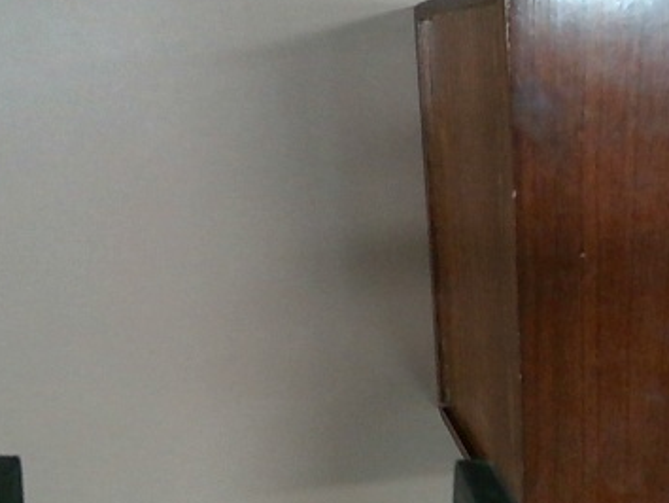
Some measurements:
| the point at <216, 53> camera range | 22.3 in |
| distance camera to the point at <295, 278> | 24.3 in |
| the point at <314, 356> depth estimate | 25.0 in |
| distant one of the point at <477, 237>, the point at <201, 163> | the point at <201, 163> |
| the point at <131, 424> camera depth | 24.9 in |
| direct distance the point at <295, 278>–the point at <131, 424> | 7.6 in |
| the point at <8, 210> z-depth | 22.7 in |
